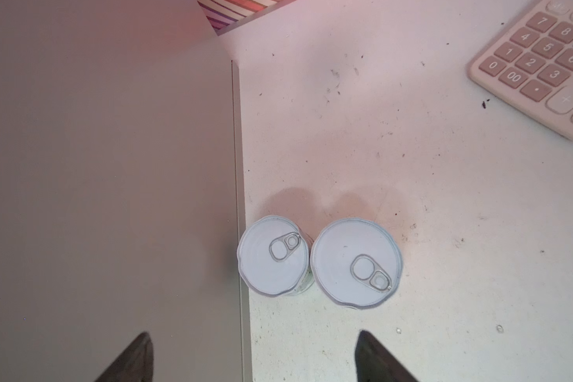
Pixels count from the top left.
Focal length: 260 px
The side offset from the fingertips to the pink calculator at column 560, row 66 works out to 29.2 centimetres right.
The left/right displacement of the can at column 273, row 245 relative to the tool tip is 2.7 centimetres right.
The fingertips would come level with the pink calculator at column 560, row 66 after a forward move of 20.4 centimetres.
Aligning the fingers with the pink calculator at column 560, row 66, as seen in the wrist camera, takes a vertical move of 7.9 centimetres up.
